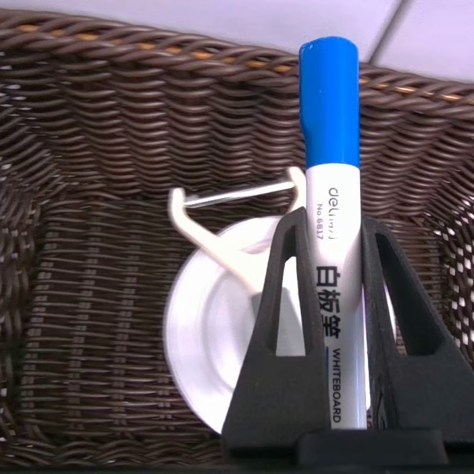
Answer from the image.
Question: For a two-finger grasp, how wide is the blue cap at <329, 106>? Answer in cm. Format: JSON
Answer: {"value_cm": 2.1}

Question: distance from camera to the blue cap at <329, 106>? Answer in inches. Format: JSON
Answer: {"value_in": 5.8}

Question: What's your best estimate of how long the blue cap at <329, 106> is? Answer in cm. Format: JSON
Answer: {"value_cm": 4.5}

